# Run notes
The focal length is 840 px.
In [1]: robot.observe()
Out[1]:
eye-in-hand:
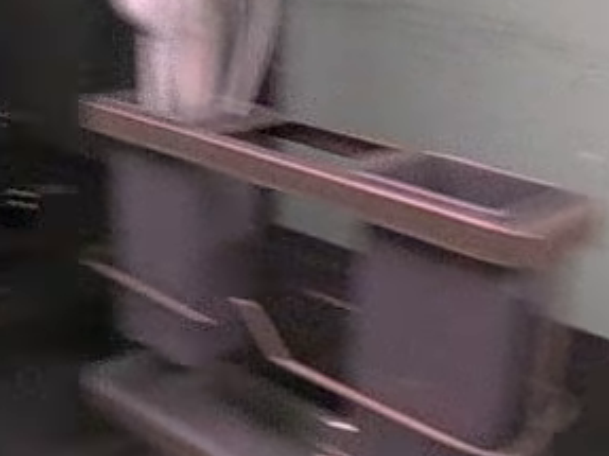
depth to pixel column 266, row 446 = 40.3 centimetres
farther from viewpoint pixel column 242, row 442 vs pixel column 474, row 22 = pixel column 474, row 22
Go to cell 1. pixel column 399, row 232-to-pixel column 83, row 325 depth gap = 22.7 centimetres
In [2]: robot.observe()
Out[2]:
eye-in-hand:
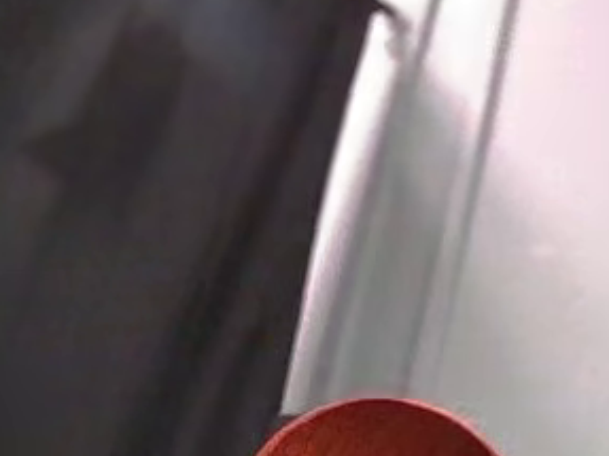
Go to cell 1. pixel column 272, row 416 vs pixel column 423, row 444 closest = pixel column 423, row 444
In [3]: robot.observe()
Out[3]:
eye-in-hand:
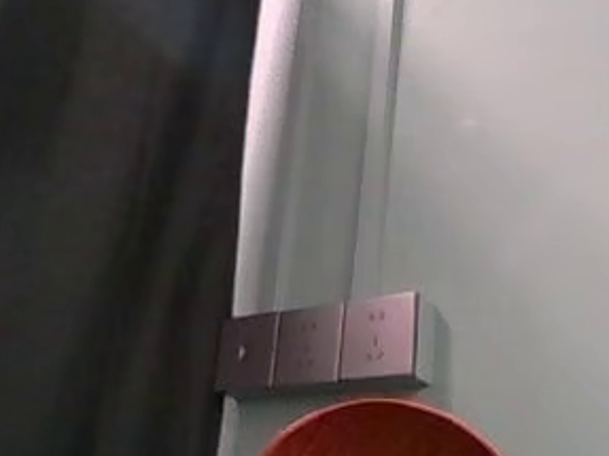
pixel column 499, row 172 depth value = 85.8 centimetres
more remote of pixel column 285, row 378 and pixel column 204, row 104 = pixel column 204, row 104
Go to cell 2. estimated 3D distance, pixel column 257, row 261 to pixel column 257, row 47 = 28.2 centimetres
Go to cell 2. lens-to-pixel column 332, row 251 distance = 108.6 centimetres
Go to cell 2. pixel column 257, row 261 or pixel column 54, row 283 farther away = pixel column 257, row 261
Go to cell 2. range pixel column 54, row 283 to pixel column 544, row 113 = 58.8 centimetres
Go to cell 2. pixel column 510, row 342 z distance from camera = 86.9 centimetres
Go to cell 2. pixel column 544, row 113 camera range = 98.2 centimetres
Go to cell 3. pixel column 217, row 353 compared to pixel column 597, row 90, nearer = pixel column 597, row 90
